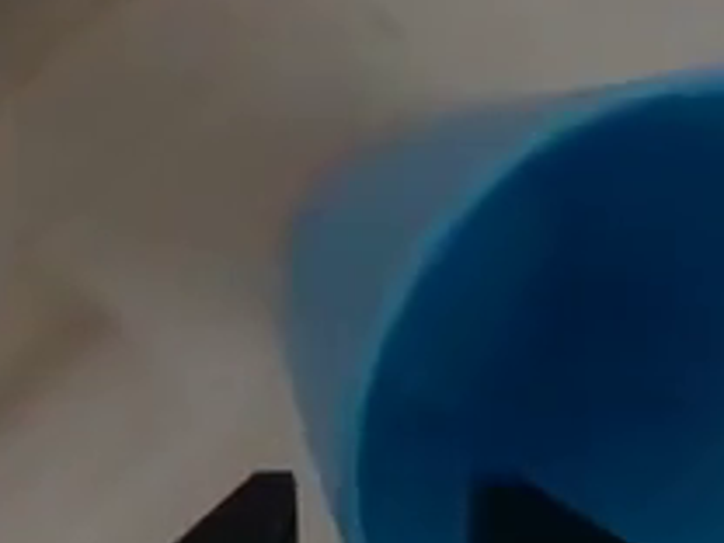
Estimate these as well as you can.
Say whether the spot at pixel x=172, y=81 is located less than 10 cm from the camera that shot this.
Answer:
nope
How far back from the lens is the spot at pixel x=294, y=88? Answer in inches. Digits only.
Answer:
8.0
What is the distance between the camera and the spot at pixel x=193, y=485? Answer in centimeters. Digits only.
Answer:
21.2
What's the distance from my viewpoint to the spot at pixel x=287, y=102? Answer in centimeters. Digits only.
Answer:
20.4
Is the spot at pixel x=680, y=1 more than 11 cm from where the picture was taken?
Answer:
yep
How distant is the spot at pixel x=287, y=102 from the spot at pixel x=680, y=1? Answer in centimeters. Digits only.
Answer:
7.7
